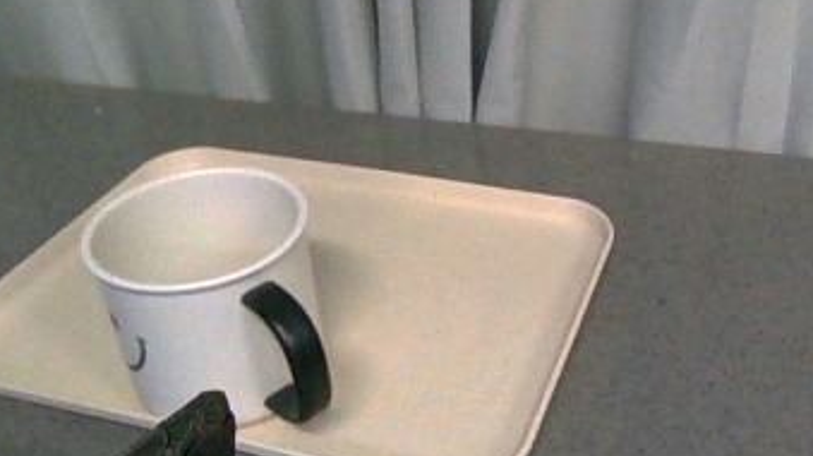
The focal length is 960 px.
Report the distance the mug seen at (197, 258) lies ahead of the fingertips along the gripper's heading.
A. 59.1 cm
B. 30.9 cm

B.

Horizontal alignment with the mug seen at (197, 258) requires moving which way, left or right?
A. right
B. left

B.

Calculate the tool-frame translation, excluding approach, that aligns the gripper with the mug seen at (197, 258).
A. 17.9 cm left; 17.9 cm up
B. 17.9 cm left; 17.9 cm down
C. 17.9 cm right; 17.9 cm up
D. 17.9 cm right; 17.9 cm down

B.

